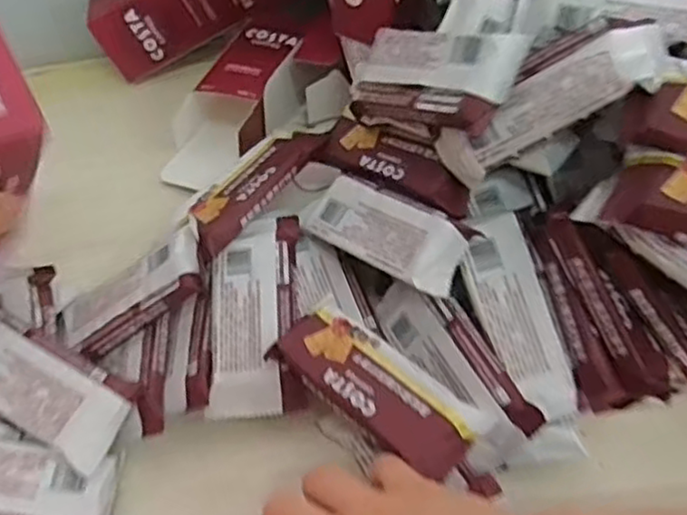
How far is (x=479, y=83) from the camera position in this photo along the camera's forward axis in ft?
1.184

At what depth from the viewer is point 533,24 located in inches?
15.22

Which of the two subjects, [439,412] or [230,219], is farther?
[230,219]

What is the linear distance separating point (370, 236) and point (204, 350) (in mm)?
112

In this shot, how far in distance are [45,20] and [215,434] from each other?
14.81 inches

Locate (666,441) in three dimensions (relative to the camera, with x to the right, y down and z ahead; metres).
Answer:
(0.169, 0.098, 0.361)

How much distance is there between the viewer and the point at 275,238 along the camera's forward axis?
16.28 inches

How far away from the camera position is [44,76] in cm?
57.3

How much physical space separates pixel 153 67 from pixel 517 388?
376 mm

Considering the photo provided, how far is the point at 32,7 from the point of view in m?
0.554

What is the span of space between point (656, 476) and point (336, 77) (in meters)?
0.319

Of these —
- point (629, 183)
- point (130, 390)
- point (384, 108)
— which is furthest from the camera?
point (384, 108)

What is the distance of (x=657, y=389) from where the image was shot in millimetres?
341

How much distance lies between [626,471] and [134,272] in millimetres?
287

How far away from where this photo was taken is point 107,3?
51.8cm

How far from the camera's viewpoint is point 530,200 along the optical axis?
40.3cm

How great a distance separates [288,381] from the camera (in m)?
0.366

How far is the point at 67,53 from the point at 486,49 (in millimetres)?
365

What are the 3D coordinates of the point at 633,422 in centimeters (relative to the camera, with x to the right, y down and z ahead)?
(15.4, 8.9, 36.5)

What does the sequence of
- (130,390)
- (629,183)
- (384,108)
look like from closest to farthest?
(629,183)
(130,390)
(384,108)

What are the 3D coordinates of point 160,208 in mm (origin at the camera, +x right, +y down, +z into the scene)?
(-129, -32, 491)

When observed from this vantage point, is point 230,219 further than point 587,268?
Yes
